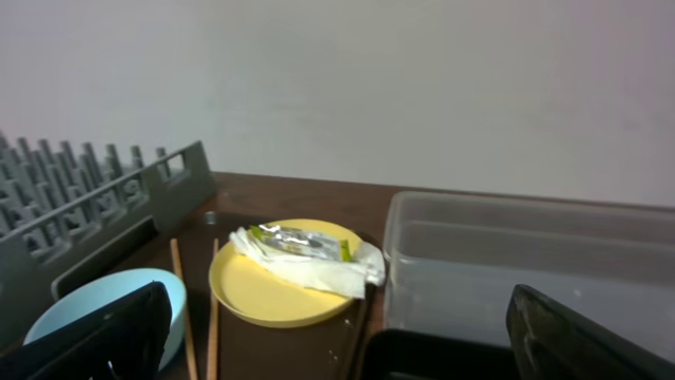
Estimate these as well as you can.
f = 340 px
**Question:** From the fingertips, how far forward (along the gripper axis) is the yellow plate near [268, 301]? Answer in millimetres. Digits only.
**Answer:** 213

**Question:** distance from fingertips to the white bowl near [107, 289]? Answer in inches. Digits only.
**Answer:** 13.6

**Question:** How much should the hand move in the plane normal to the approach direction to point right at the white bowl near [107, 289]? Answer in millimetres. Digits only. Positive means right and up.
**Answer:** -231, -164

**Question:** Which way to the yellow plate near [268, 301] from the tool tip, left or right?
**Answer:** left

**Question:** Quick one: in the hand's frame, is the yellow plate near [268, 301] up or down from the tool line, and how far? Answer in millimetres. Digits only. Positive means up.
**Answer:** -193

